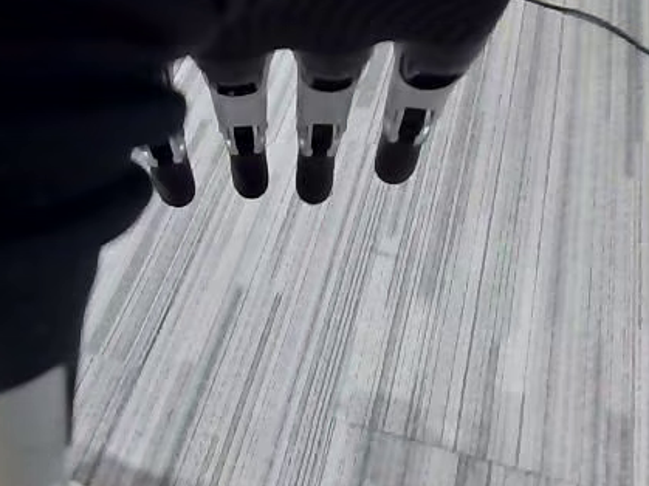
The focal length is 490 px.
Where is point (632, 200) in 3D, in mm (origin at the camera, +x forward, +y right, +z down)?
(688, 384, -52)

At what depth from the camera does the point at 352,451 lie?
579mm

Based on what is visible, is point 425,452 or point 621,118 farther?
point 621,118

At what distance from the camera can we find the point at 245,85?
0.126 metres

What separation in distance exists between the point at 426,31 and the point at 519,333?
23.06 inches

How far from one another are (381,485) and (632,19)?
79.5 cm

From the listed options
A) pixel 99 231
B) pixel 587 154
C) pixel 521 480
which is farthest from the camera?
pixel 587 154

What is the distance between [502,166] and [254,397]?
1.579 feet

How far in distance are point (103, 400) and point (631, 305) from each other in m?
0.693

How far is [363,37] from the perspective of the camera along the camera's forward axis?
0.096 meters

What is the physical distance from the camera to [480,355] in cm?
61.6

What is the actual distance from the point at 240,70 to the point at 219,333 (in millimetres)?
619

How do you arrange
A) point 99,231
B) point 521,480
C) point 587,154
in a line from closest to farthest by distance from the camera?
point 99,231 < point 521,480 < point 587,154

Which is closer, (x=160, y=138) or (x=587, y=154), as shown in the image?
(x=160, y=138)

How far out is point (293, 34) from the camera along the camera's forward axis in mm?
92

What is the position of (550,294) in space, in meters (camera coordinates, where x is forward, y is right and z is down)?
(0.642, 0.271, 0.065)

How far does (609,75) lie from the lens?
80.1 cm

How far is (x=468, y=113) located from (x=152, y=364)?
0.622 metres

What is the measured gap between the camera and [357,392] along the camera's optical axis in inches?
24.22

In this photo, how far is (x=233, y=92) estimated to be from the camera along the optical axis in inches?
5.08

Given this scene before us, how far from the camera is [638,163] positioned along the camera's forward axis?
71.6cm

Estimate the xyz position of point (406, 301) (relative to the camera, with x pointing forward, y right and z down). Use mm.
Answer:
(668, 107, 78)

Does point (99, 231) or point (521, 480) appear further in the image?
point (521, 480)
